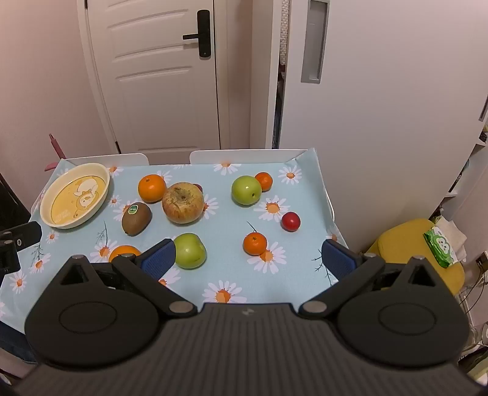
(1) To carry something from the green apple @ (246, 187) over to the kiwi, which direction in the camera image does the arm travel, left or right? Answer in JSON.
Solution: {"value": "left"}
(2) If image x increased to the left instead, would the x of the small red fruit @ (290, 220) minus the x of the green wipes pack be positive or negative? Answer in JSON.
Solution: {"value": "positive"}
(3) Which way should a virtual pan shift the view, right or left, so that the green wipes pack drifts toward the edge? Answer in JSON.
Solution: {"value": "left"}
(4) Is the sign of range_to(the green wipes pack) minus range_to(the kiwi) positive or negative? Answer in JSON.
Solution: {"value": "positive"}
(5) The kiwi should sit in the middle of the final image. Adding canvas is not allowed, only trimming: which side, left or right? Answer in JSON.
Solution: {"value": "right"}
